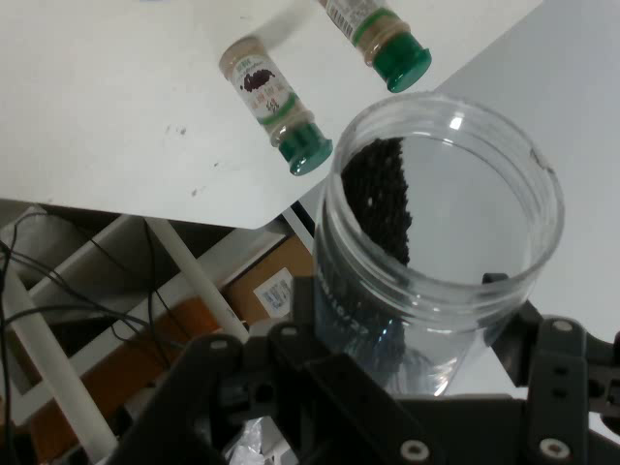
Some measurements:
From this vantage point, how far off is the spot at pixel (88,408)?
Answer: 78.5 cm, roughly.
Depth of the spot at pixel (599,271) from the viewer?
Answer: 86.2 cm or so.
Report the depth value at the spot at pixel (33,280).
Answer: The depth is 141.9 cm.
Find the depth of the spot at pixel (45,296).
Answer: The spot at pixel (45,296) sits about 138.3 cm away.
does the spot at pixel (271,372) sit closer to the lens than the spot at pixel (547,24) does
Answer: yes
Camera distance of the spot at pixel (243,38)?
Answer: Maybe 42.8 cm.
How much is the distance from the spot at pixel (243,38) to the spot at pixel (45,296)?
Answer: That's roughly 115.1 cm.
